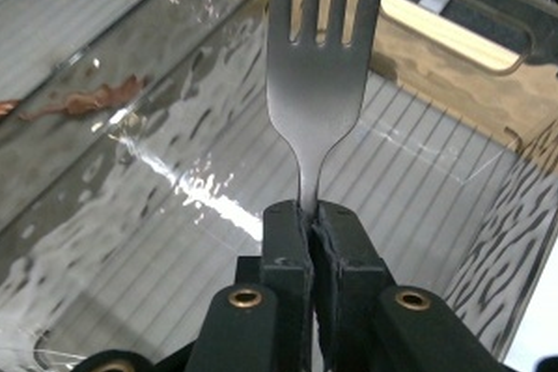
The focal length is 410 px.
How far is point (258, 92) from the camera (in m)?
0.25
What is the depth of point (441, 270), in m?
0.21
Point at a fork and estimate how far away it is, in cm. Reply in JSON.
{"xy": [318, 68], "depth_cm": 8.8}
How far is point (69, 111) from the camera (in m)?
0.17
